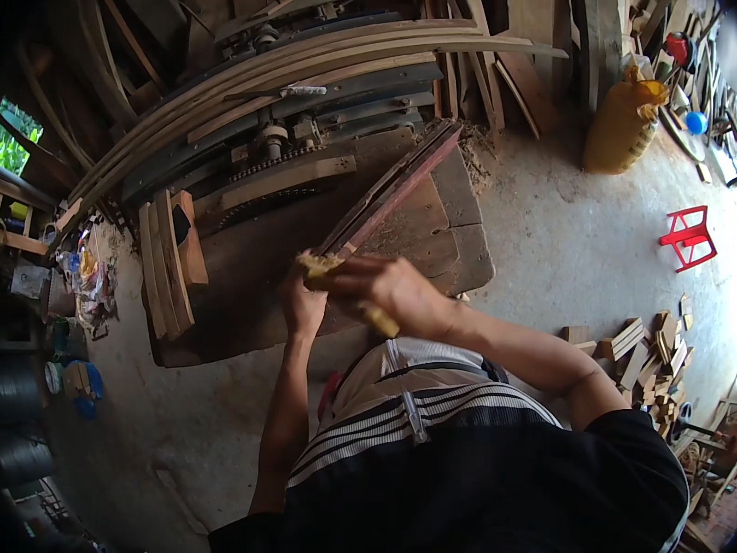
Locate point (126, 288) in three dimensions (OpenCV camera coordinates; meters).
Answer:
(-1.807, 0.083, 1.532)

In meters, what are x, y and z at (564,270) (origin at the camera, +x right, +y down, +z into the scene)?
(1.036, -0.032, 1.243)

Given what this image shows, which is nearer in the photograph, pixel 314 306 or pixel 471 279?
pixel 314 306

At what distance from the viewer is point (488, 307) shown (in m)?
1.262

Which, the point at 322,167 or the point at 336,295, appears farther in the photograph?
the point at 322,167

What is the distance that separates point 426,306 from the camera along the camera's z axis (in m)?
0.279

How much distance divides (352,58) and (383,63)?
8.6 centimetres

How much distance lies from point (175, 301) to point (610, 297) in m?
1.914

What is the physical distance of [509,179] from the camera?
4.374 ft

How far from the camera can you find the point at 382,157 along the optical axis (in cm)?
51.8

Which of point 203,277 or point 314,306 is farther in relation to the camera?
point 203,277

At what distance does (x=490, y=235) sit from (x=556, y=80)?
3.749 ft

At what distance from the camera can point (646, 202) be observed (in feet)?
4.139

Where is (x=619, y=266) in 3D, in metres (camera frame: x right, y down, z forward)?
(1.515, -0.066, 1.213)

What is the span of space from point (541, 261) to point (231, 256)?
139.6 centimetres

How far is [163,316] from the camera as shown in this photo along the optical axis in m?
0.432

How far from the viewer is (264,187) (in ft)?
1.564

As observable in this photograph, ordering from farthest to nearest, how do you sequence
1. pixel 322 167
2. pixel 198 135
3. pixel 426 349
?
pixel 198 135
pixel 322 167
pixel 426 349

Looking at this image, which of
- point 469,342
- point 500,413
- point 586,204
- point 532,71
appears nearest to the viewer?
point 500,413

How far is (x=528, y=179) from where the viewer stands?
1326 mm

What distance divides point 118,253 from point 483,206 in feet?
8.278

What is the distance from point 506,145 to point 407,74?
40.78 inches

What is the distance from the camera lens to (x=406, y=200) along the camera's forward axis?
0.498 metres
